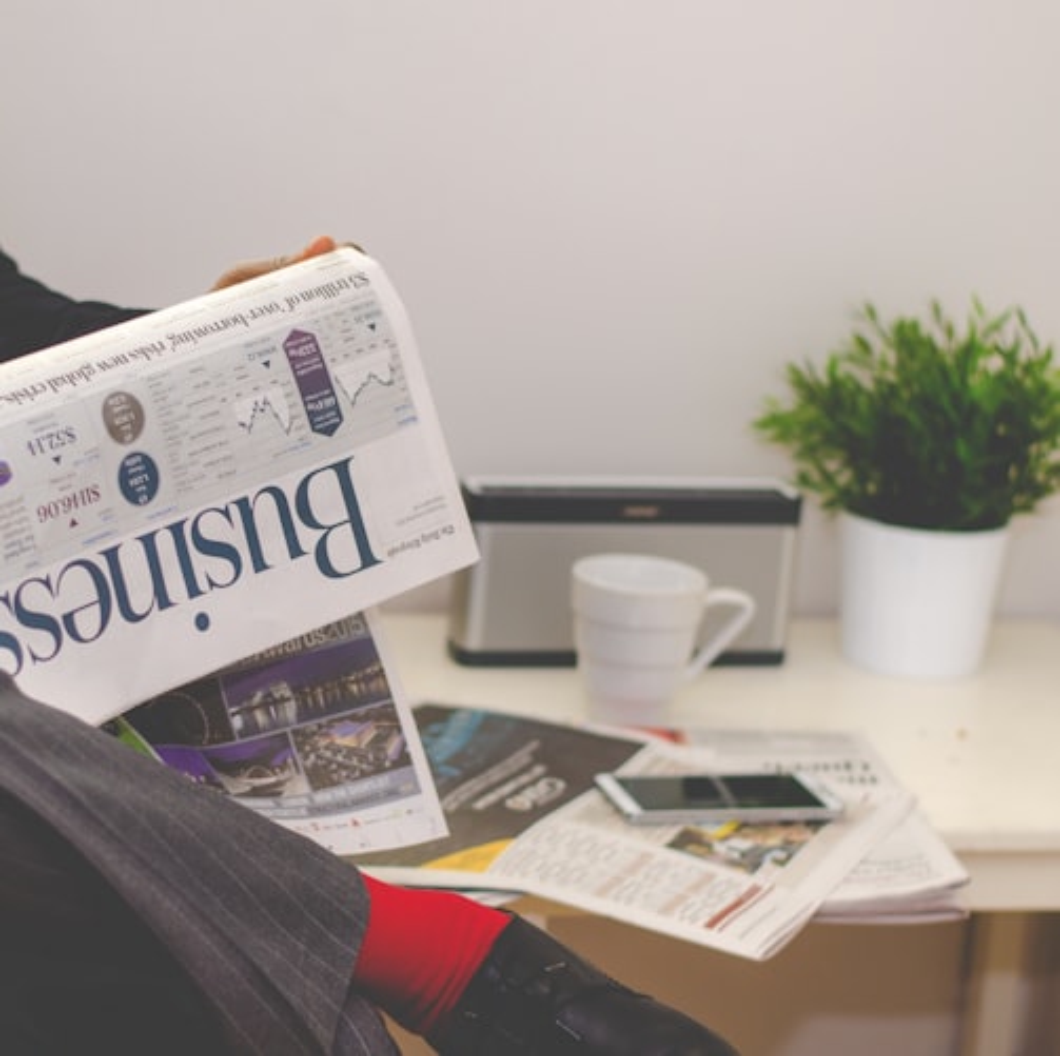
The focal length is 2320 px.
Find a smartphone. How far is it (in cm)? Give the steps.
Location: (719, 797)
Edges: (597, 787), (841, 802)
Size in pixels = sqrt((841 - 597)**2 + (802 - 787)**2) = 244 px
Actual size ~ 14.7 cm
Depth = focal length * actual size / size in pixels = 2320 * 14.7 / 244 = 139.8 cm
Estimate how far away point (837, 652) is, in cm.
168.7
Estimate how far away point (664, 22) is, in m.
1.637
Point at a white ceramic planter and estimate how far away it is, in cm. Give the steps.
Location: (917, 597)
Edges: (841, 593), (993, 599)
Size in pixels = sqrt((993 - 841)**2 + (599 - 593)**2) = 152 px
Actual size ~ 10.5 cm
Depth = focal length * actual size / size in pixels = 2320 * 10.5 / 152 = 160.3 cm
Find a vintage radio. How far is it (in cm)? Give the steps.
Location: (614, 523)
Edges: (454, 582), (795, 536)
Size in pixels = sqrt((795 - 454)**2 + (582 - 536)**2) = 344 px
Actual size ~ 23.8 cm
Depth = focal length * actual size / size in pixels = 2320 * 23.8 / 344 = 160.5 cm
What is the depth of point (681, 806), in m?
1.388
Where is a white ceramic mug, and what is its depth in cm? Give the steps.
Location: (645, 631)
Edges: (584, 686), (707, 578)
Size in pixels = sqrt((707 - 584)**2 + (686 - 578)**2) = 164 px
Actual size ~ 10.5 cm
Depth = focal length * actual size / size in pixels = 2320 * 10.5 / 164 = 148.5 cm
